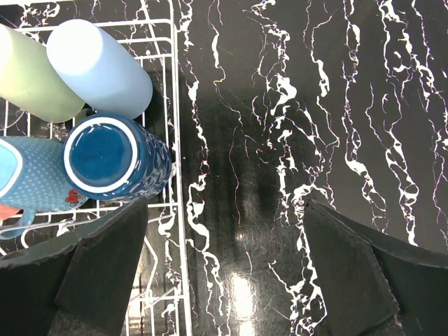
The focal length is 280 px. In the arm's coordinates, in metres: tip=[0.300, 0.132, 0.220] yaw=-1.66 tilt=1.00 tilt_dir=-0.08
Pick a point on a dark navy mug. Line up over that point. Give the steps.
Dark navy mug: pixel (115, 160)
Going straight down, the gripper lands at: (229, 207)
Offset right in the image ≈ -0.102 m
Offset up in the image ≈ 0.043 m
Image right, in the arm's axes = (cos(yaw), sin(yaw)) = (cos(-1.66), sin(-1.66)) = (-0.089, -0.996)
Image up, in the arm's axes = (-sin(yaw), cos(yaw)) = (0.996, -0.089)
Move = offset right × image right + offset up × image up = -0.102 × (-0.089, -0.996) + 0.043 × (0.996, -0.089) = (0.052, 0.098) m
Goal = tip + move = (0.300, 0.132) + (0.052, 0.098) = (0.352, 0.230) m
Distance to move = √(0.052² + 0.098²) = 0.111 m
Lined up before the move (within 0.02 m)? 0.111 ≥ 0.02, so no
